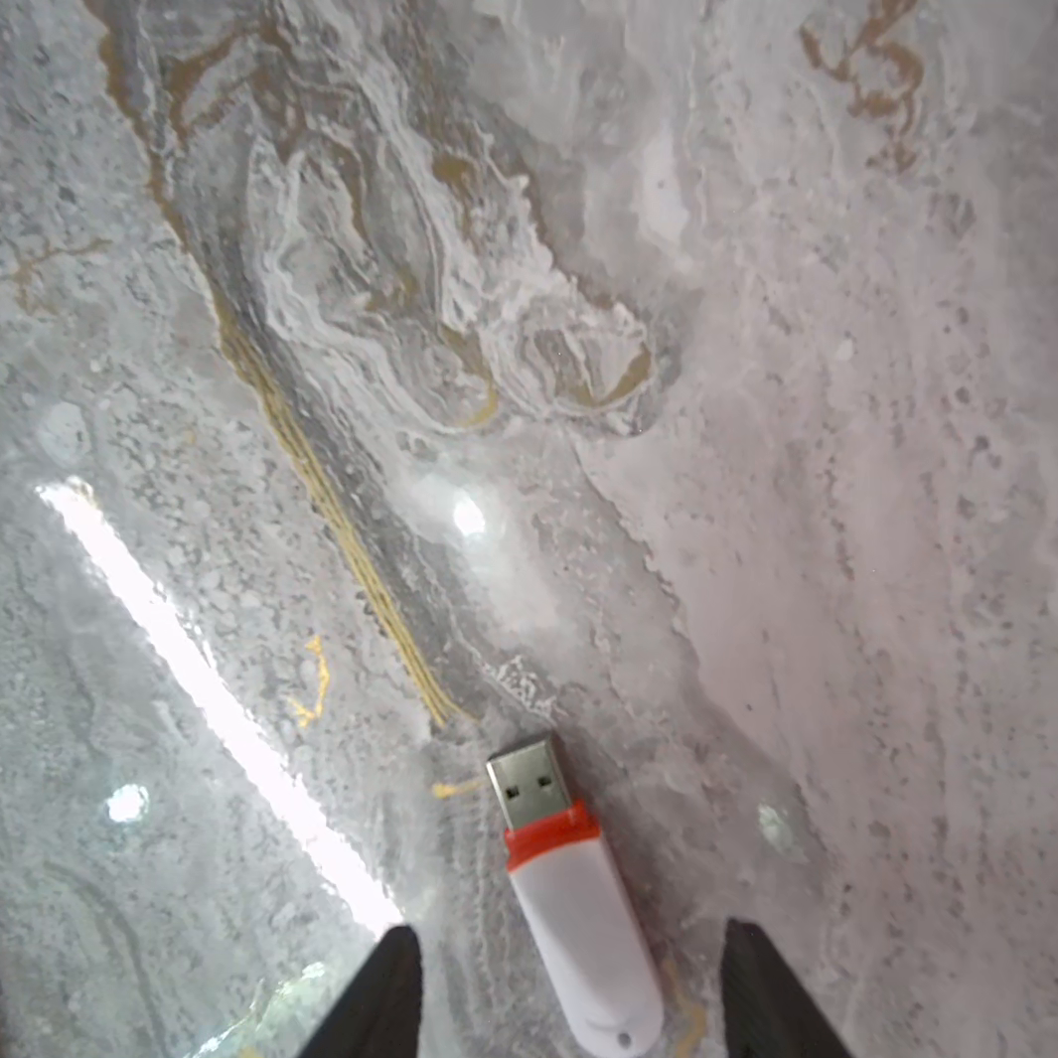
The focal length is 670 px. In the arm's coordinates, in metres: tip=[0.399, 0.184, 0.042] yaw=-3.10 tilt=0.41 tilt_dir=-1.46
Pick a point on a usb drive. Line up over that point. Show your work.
Usb drive: at (567, 883)
Spot straight below the gripper: (573, 890)
Error right in the image ≈ -0.001 m
Error up in the image ≈ 0.001 m
Image right, in the arm's axes = (cos(yaw), sin(yaw)) = (cos(-3.10), sin(-3.10)) = (-0.999, -0.042)
Image up, in the arm's axes = (-sin(yaw), cos(yaw)) = (0.042, -0.999)
Move = error right * image right + error up * image up = -0.001 * (-0.999, -0.042) + 0.001 * (0.042, -0.999) = (0.001, -0.001) m
Target = tip + move = (0.399, 0.184) + (0.001, -0.001) = (0.400, 0.183) m
Distance to move = sqrt(0.001^2 + (-0.001)^2) = 0.001 m
Lined up before the move (within 0.02 m)? 0.001 < 0.02, so yes
